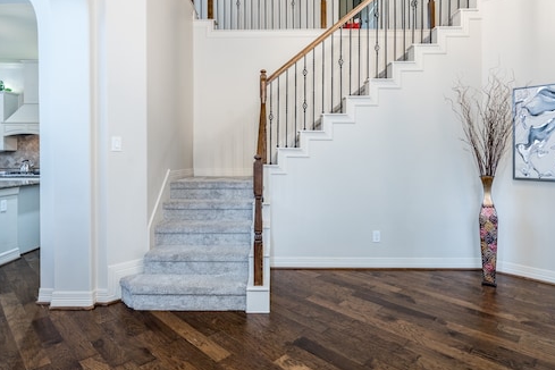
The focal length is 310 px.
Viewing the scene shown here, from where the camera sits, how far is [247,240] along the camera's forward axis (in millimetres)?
3081

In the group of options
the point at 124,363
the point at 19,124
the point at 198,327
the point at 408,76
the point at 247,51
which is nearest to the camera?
the point at 124,363

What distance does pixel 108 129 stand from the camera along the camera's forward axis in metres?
2.56

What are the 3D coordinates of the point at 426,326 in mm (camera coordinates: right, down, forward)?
(1081, 1026, 2407)

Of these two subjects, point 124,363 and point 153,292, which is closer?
point 124,363

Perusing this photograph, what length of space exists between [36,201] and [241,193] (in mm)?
3004

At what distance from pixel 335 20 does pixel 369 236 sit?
3.89m

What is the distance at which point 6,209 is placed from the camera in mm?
3630

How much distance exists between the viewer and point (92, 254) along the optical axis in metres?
2.58

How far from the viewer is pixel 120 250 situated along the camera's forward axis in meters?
2.68

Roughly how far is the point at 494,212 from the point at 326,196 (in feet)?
5.39

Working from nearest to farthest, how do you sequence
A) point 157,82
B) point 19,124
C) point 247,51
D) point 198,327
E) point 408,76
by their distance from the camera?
1. point 198,327
2. point 157,82
3. point 408,76
4. point 247,51
5. point 19,124

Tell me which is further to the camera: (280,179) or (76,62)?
(280,179)

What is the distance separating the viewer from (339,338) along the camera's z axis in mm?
2210

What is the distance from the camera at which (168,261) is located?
2.77 metres

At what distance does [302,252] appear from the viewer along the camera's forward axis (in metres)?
3.57

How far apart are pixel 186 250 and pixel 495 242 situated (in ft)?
9.85

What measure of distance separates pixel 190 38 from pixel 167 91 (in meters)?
1.36

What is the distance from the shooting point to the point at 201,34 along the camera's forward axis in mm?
4320

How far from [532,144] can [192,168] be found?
408 cm

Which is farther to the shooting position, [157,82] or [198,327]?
[157,82]

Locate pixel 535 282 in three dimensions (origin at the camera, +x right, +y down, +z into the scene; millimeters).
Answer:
(2586, 964, 3343)

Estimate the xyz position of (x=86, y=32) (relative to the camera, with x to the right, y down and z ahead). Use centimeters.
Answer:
(-157, -125, 238)
